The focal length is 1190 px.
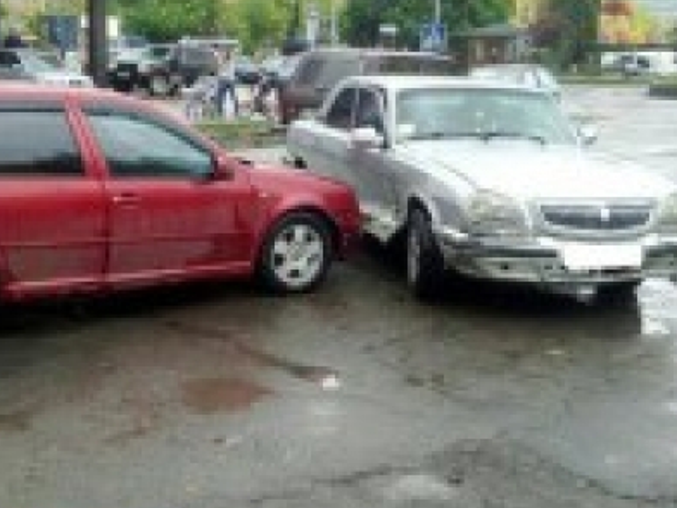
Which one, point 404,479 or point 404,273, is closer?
point 404,479

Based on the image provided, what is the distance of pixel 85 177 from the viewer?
24.7 feet

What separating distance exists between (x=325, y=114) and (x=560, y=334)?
14.2ft

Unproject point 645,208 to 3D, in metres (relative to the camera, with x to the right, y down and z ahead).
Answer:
(2.14, -0.32, 8.41)

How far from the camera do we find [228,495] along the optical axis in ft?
16.5

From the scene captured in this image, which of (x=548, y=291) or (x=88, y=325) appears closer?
(x=88, y=325)

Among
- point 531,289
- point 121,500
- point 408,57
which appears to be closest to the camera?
point 121,500

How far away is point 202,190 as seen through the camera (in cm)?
815

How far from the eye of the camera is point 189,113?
29089 millimetres

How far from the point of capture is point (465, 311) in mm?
8688

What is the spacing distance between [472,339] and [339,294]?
1.51 m

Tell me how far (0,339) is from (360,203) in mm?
3844

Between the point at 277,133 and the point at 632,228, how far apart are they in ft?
57.0

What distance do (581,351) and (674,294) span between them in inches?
88.5

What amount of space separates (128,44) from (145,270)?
6692 centimetres

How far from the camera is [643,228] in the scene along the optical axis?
8.40 m

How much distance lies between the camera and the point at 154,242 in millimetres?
7902

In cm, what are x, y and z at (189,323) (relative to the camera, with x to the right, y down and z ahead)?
(-101, 47, 799)

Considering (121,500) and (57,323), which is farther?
(57,323)

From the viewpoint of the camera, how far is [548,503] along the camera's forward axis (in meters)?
5.11

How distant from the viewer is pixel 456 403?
6.48 meters

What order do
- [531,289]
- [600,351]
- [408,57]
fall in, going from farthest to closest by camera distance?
[408,57] → [531,289] → [600,351]

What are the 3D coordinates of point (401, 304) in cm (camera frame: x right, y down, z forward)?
(47, 38, 884)
